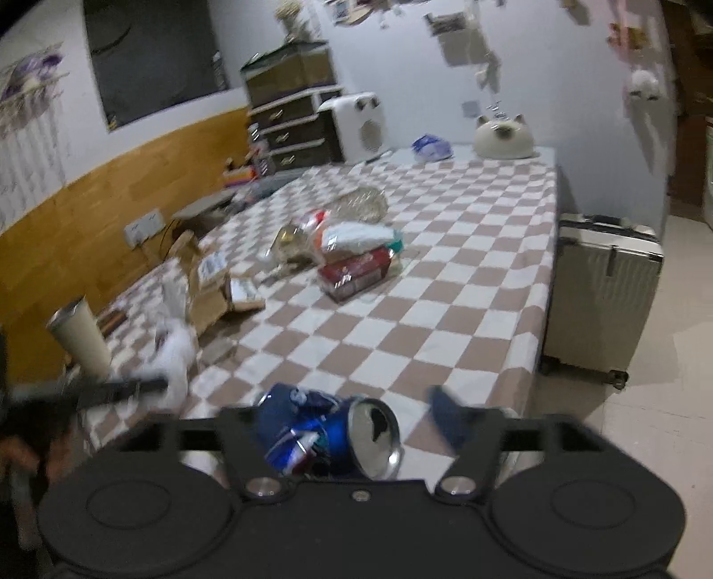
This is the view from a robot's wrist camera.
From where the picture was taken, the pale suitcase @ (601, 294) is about 79.7 centimetres away.
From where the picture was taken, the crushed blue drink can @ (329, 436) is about 17.0 centimetres away.
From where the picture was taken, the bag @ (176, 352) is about 29.0 centimetres away.
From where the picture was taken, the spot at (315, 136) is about 102.0 centimetres away.
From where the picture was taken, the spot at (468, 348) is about 27.8 centimetres away.
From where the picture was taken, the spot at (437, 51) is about 81.4 centimetres away.
